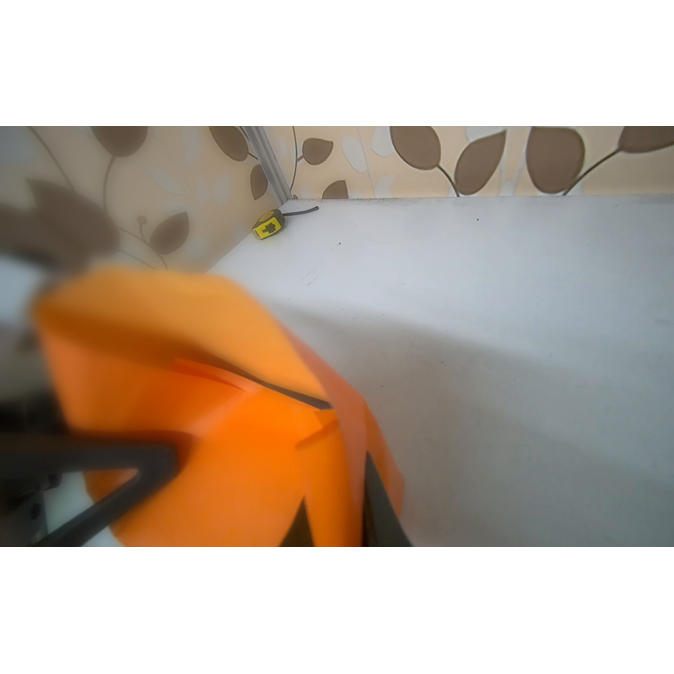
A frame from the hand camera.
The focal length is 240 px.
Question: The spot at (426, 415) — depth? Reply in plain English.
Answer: The picture puts the spot at (426, 415) at a depth of 22.8 centimetres.

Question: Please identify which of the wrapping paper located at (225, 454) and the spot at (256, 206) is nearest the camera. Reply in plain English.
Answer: Comparing how far the wrapping paper located at (225, 454) and the spot at (256, 206) are from the camera, the nearer is the wrapping paper located at (225, 454).

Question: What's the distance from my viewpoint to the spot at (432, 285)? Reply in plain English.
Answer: In this image, the depth of the spot at (432, 285) is roughly 32.8 centimetres.

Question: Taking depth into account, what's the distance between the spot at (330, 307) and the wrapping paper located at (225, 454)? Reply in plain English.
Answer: A straight line from the spot at (330, 307) to the wrapping paper located at (225, 454) would be 25.4 centimetres long.

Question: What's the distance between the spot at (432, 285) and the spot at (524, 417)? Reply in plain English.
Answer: In the real scene, the spot at (432, 285) and the spot at (524, 417) are separated by 18.2 centimetres, point to point.

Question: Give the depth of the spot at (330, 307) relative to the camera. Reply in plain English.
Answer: The distance between the lens and the spot at (330, 307) is 36.1 centimetres.

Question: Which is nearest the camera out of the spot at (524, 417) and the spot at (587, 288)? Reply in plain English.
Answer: In the comparison between the spot at (524, 417) and the spot at (587, 288), the closer to the camera is the spot at (524, 417).

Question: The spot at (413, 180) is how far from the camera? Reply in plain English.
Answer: The camera sees the spot at (413, 180) at a depth of 50.1 centimetres.

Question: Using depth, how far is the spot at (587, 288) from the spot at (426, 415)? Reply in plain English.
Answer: Taking depth into account, the spot at (587, 288) and the spot at (426, 415) are 22.4 centimetres apart.

